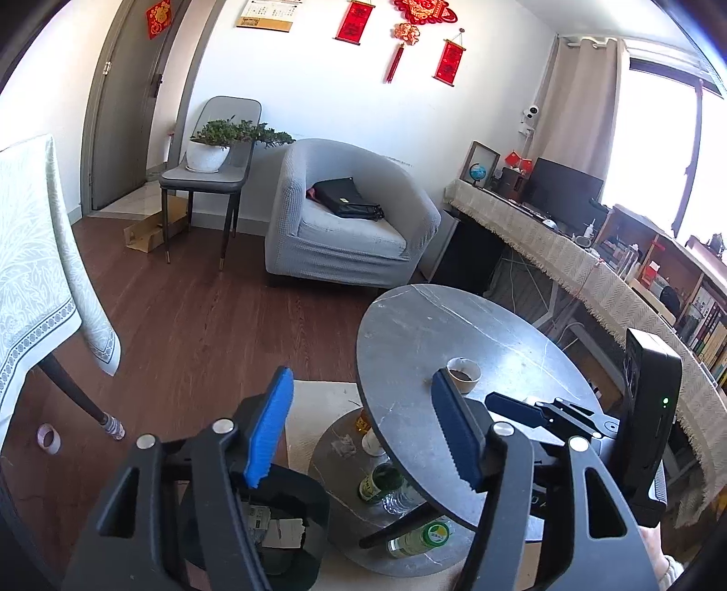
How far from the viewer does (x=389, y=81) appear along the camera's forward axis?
4.036 ft

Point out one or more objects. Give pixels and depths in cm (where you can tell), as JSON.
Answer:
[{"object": "dark green bin", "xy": [318, 508], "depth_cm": 38.9}, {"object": "tape roll", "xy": [48, 438]}, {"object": "grey armchair", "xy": [345, 227], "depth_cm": 111.6}, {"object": "long sideboard", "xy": [568, 254], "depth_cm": 89.9}, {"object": "cloth-covered table", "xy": [37, 272]}, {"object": "round grey marble table", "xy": [455, 327], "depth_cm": 42.7}]

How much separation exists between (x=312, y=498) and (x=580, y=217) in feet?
5.436

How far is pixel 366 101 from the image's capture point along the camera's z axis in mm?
1300

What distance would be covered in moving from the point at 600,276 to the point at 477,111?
1332mm

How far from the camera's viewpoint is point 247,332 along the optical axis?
97.6 centimetres

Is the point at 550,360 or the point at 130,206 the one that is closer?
the point at 550,360

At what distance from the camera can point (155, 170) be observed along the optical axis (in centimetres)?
200.6

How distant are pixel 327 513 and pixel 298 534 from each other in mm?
219

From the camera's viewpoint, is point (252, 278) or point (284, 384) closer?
point (284, 384)

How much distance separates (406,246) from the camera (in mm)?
1228

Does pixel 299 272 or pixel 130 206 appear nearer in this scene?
pixel 299 272

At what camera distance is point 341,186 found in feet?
4.495

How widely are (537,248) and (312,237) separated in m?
0.987

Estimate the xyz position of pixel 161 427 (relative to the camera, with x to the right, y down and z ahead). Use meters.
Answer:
(-0.544, 0.345, 0.563)

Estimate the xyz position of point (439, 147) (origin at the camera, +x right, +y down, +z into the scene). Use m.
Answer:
(0.499, -0.978, 1.538)

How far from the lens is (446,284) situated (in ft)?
5.962

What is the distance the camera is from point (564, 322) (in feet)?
3.650
